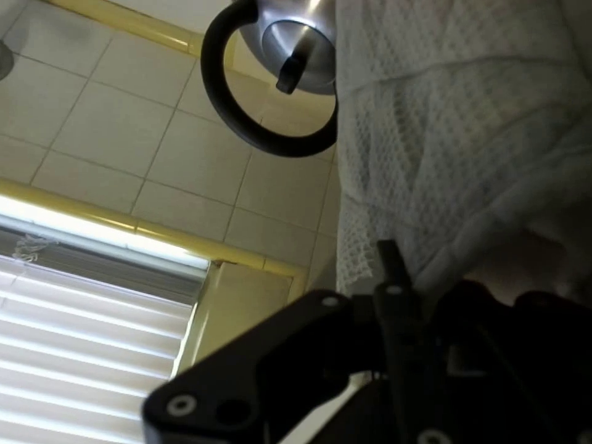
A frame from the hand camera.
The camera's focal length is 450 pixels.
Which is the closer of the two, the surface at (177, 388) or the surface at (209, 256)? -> surface at (177, 388)
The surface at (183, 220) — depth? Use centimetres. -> 54.0
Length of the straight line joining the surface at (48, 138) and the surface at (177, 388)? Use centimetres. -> 53.9
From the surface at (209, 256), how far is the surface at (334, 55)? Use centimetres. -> 26.2
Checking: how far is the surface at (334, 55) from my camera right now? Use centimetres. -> 39.2
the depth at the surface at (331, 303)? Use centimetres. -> 11.8
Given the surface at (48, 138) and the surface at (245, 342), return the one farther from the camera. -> surface at (48, 138)
